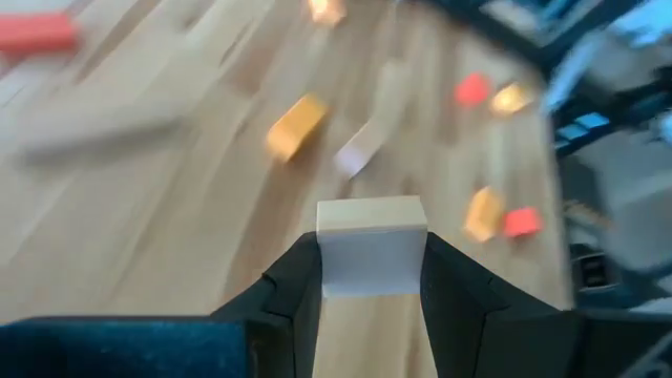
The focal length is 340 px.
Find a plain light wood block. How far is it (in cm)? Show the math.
Pixel: (370, 244)
Edge pixels: (370, 198), (374, 295)
Size in pixels = √((374 − 370)² + (295 − 198)²) = 97 px
True size ≈ 3.0 cm
Distance = focal length × true size ÷ size in pixels = 340 × 3.0 ÷ 97 = 10.5 cm
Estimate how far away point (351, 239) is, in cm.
9.5
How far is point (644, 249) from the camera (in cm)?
187.6
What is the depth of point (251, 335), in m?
0.039
